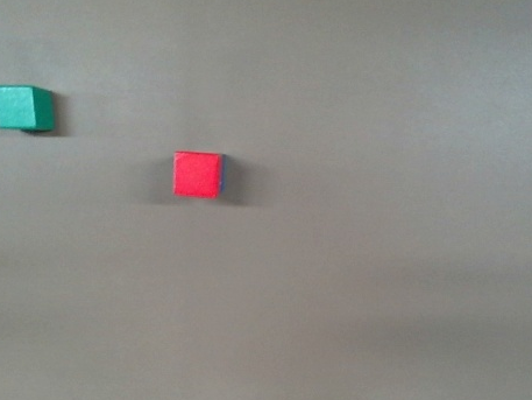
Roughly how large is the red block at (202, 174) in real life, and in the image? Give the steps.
Real size: about 5.9 cm
Edges: (174, 174), (224, 174)
Size in the image = 224 - 174 = 50 px
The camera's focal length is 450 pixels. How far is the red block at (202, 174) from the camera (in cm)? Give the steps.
Depth = focal length * real size / size in the image = 450 * 5.9 / 50 = 53.1 cm
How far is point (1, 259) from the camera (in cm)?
63.8
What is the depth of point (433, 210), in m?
0.605
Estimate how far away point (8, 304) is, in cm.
65.5
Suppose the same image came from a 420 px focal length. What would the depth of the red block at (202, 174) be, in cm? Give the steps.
Depth = focal length * real size / size in the image = 420 * 5.9 / 50 = 49.6 cm
